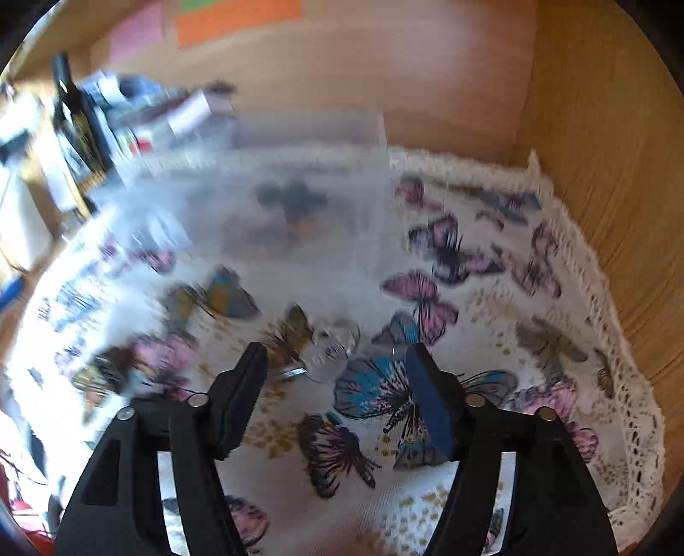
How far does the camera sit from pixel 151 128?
0.25m

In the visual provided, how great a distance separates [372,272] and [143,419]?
159 millimetres

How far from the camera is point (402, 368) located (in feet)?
0.45

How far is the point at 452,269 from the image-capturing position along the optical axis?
18.4cm

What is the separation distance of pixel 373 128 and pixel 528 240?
19.6 centimetres

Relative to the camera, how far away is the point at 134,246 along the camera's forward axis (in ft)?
0.68

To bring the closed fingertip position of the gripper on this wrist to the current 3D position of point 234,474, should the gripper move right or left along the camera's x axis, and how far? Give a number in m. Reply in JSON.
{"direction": "left", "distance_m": 0.050}

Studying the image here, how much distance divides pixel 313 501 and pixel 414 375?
0.249 ft

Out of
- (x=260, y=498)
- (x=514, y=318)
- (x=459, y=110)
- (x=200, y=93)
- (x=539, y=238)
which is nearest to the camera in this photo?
(x=260, y=498)

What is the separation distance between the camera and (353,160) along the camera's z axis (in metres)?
0.29

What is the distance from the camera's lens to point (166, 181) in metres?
0.29

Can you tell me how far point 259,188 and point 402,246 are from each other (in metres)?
0.16

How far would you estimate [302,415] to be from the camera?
0.398ft

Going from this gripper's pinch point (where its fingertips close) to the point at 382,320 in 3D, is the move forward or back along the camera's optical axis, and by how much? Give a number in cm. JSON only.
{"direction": "forward", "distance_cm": 2.8}

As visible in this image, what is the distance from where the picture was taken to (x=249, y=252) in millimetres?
196

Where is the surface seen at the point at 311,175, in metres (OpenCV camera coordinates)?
(-0.027, -0.121, 0.279)

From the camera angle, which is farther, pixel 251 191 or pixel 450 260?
pixel 251 191

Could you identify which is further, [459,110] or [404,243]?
[459,110]

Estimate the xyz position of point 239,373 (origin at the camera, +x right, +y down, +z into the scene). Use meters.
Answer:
(-0.035, 0.032, 0.087)

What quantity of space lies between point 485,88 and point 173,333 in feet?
1.44

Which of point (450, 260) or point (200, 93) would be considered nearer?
point (450, 260)

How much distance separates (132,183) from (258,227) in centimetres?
28.2

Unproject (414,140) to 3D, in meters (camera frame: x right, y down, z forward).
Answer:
(0.114, -0.206, 0.329)

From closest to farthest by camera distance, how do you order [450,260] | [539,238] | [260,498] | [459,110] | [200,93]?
1. [260,498]
2. [450,260]
3. [539,238]
4. [200,93]
5. [459,110]

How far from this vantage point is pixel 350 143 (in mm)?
272

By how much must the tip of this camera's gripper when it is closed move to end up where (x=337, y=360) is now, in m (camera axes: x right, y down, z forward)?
(0.000, 0.006, 0.012)

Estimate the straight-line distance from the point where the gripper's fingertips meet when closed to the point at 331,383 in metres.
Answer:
0.02
